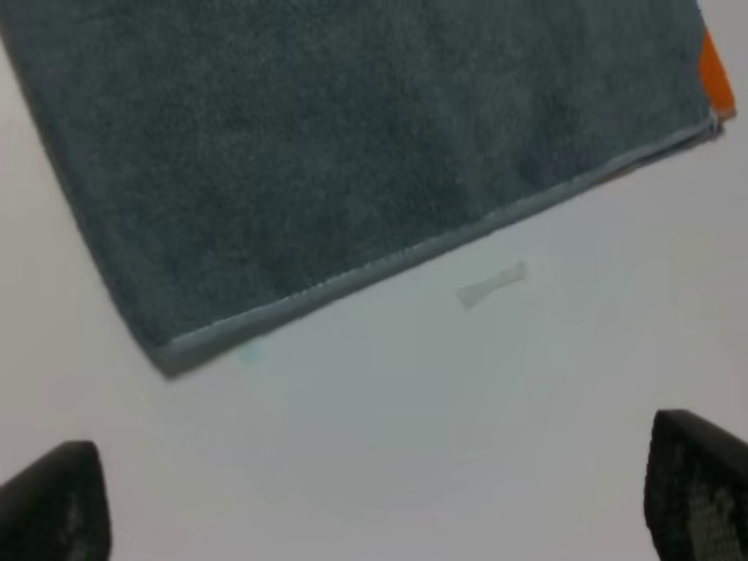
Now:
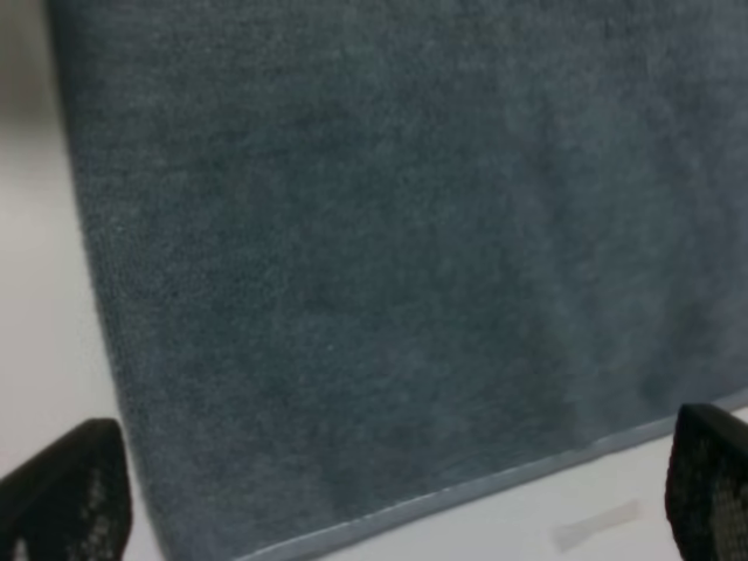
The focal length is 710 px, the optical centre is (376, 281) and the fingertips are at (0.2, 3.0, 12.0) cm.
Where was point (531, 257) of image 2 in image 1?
[413, 67]
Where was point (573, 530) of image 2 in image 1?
[474, 289]
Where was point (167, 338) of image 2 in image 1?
[108, 160]
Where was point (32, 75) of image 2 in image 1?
out of view
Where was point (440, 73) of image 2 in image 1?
out of view
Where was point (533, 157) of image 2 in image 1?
out of view
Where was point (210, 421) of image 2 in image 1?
[158, 227]
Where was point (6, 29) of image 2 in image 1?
out of view
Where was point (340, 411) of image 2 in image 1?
[268, 210]
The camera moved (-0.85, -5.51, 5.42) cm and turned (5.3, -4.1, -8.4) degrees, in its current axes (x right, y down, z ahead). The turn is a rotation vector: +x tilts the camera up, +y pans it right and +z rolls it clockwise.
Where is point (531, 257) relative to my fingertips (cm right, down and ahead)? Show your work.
In image 1: (413, 67)
Lens distortion: small
With the camera's turn undone = (413, 67) rotated by (-5.3, 4.1, 8.4) degrees = (488, 147)
Shift in y = 147 - 257 = -110 px
Pixels from centre = 147 - 281 = -134 px
Depth = (focal length × move down - pixels from centre × move ahead) / shift = (710 × (-5.51) - (-134) × 5.42) / (-110) = (-3912.1 - (-726.28)) / (-110) = -3185.82 / (-110) = 29.0 cm
Right of the camera = (x - centre x) × depth / focal length = (531 - 376) × 29.0 / 710 = 6.3 cm
Down from the camera = (y - centre y) × depth / focal length = (257 - 281) × 29.0 / 710 = -1.0 cm
From the fingertips = (right, down, depth) - fingertips = (6.3, -1.0, 29.0) - (0.2, 3.0, 12.0) = (6.1, -4.0, 17.0) cm
Would closing now pinch that exact spot? no
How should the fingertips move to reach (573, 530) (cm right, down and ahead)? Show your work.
In image 1: (474, 289)
Lens distortion: small
With the camera's turn undone = (474, 289) rotated by (-5.3, 4.1, 8.4) degrees = (520, 374)
Shift in y = 374 - 530 = -156 px
Pixels from centre = 374 - 281 = 93 px
Depth = (focal length × move down - pixels from centre × move ahead) / shift = (710 × (-5.51) - 93 × 5.42) / (-156) = (-3912.1 - 504.06) / (-156) = -4416.16 / (-156) = 28.3 cm
Right of the camera ≈ 7.7 cm
Down from the camera ≈ 9.8 cm
From the fingertips = (right, down, depth) - fingertips = (7.7, 9.8, 28.3) - (0.2, 3.0, 12.0) = (7.5, 6.8, 16.3) cm
Would closing now pinch that exact spot? no
